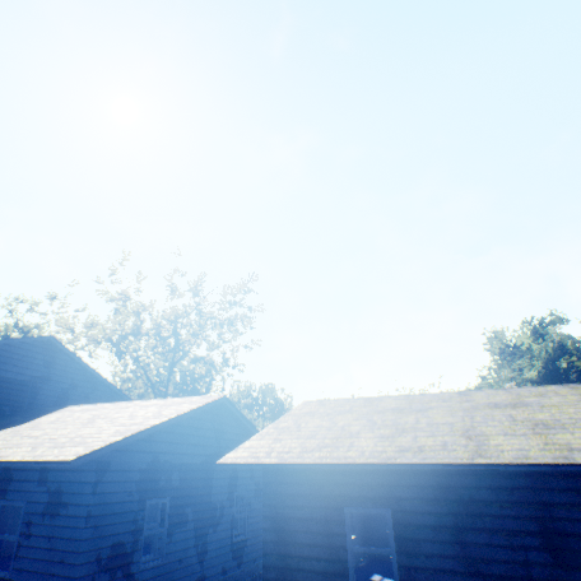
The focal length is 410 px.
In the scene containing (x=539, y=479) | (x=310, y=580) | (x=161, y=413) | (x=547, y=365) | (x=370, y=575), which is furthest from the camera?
(x=547, y=365)

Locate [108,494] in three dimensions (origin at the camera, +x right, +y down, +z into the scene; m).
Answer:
(-4.52, 5.03, 9.92)

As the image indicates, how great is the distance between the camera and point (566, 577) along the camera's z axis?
26.4 ft

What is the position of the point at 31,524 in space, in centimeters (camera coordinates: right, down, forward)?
(-637, 570, 969)

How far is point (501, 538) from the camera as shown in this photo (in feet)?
28.1

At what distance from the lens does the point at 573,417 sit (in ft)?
33.0

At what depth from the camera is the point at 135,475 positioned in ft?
35.6

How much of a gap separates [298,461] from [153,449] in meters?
4.91

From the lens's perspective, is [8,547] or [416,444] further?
[8,547]

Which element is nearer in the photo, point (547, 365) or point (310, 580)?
point (310, 580)

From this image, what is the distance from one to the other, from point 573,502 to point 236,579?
38.0 feet

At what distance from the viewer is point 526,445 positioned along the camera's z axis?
28.2 feet

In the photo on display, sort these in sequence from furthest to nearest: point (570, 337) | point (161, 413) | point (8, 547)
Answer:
point (570, 337) → point (8, 547) → point (161, 413)

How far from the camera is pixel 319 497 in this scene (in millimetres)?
9980

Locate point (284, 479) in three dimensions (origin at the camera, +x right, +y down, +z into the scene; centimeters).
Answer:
(-20, 471, 1041)

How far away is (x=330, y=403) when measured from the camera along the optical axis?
49.6 feet

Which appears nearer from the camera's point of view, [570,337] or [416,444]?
[416,444]

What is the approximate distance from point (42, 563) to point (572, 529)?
11140 millimetres

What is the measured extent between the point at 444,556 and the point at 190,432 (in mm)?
7957

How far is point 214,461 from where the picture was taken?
47.5 ft

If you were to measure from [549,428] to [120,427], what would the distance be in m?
10.5

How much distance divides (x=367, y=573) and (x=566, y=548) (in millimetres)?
9024

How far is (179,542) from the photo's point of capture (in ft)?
39.6
